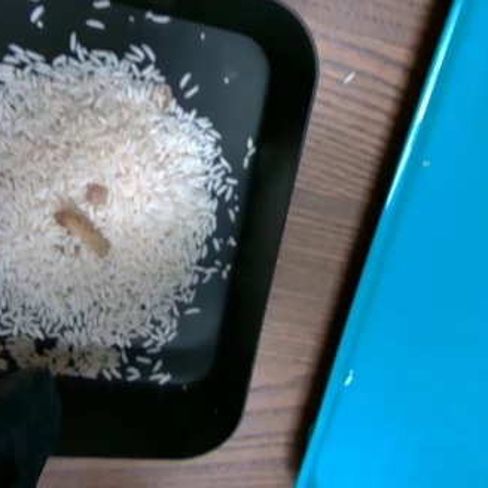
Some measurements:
the black tray located at (x=261, y=101) lateral offset relative to the gripper: left 0.012 meters
the black tray located at (x=261, y=101) approach depth from the gripper tips: 0.140 meters
the black tray located at (x=261, y=101) vertical misalignment, end effector frame: up 0.027 meters
